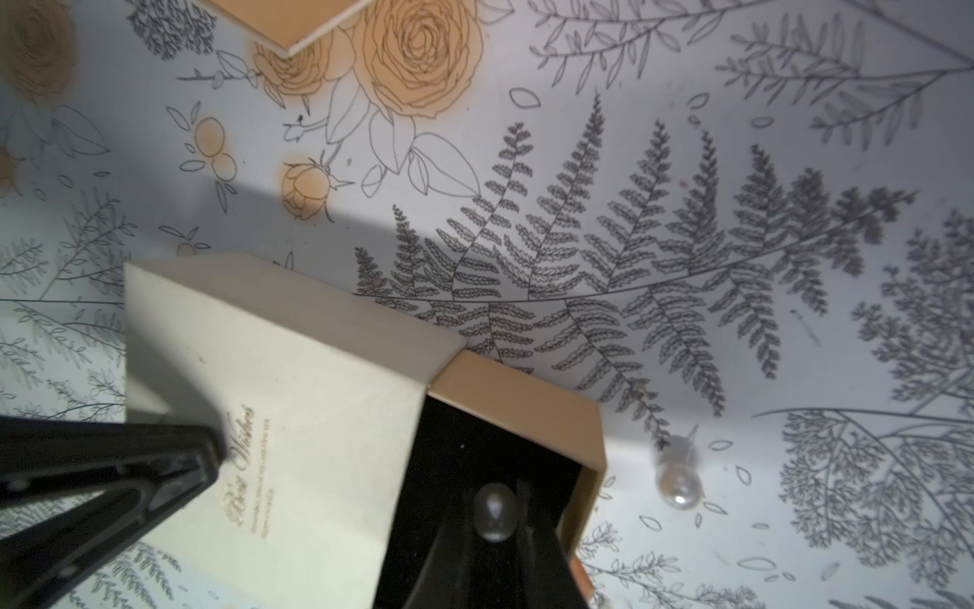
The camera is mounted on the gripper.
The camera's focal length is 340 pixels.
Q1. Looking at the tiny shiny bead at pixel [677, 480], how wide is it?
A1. approx. 0.5in

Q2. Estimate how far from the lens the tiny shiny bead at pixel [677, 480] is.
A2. approx. 4.5in

